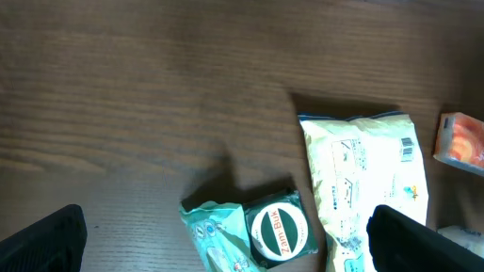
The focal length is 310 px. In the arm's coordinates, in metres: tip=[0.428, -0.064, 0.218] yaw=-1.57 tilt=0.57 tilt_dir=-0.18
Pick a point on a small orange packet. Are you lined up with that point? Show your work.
Small orange packet: at (474, 146)
Where the gripper would land: (197, 171)
Offset right in the image ≈ 0.283 m
Offset up in the image ≈ 0.029 m
Image right, in the arm's axes = (cos(yaw), sin(yaw)) = (cos(-1.57), sin(-1.57)) = (0.001, -1.000)
Image up, in the arm's axes = (-sin(yaw), cos(yaw)) = (1.000, 0.001)
Move = offset right · image right + offset up · image up = 0.283 · (0.001, -1.000) + 0.029 · (1.000, 0.001) = (0.029, -0.283) m
Target = tip + move = (0.428, -0.064) + (0.029, -0.283) = (0.457, -0.347) m
Distance to move = √(0.029² + (-0.283)²) = 0.284 m
Lined up (within 0.02 m)? 0.284 ≥ 0.02, so no
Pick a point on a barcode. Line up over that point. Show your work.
Barcode: at (407, 142)
Where the gripper would land: (197, 171)
Offset right in the image ≈ 0.200 m
Offset up in the image ≈ 0.031 m
Image right, in the arm's axes = (cos(yaw), sin(yaw)) = (cos(-1.57), sin(-1.57)) = (0.001, -1.000)
Image up, in the arm's axes = (-sin(yaw), cos(yaw)) = (1.000, 0.001)
Move = offset right · image right + offset up · image up = 0.200 · (0.001, -1.000) + 0.031 · (1.000, 0.001) = (0.031, -0.200) m
Target = tip + move = (0.428, -0.064) + (0.031, -0.200) = (0.459, -0.264) m
Distance to move = √(0.031² + (-0.200)²) = 0.202 m
Lined up before moving (within 0.02 m)? 0.202 ≥ 0.02, so no
